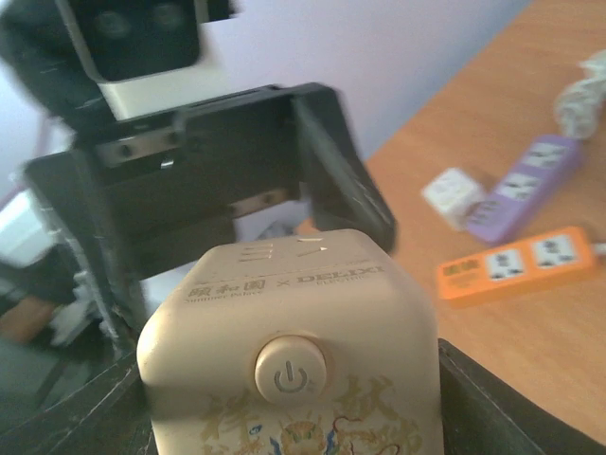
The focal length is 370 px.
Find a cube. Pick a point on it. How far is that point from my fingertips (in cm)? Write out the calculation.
Where the fingertips would meet: at (302, 356), depth ≈ 9.5 cm
Cube: at (294, 351), depth ≈ 6.3 cm
Ahead = object depth - fingertip depth = 6.3 - 9.5 = -3.2 cm
Right of the fingertips ≈ -0.2 cm
Down from the fingertips ≈ -1.2 cm
Total distance = sqrt(ahead^2 + right^2 + down^2) = sqrt((-3.2)^2 + (-0.2)^2 + (-1.2)^2) = 3.4 cm
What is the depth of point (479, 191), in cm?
47.2
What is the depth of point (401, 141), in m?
0.694
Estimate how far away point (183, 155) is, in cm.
16.5
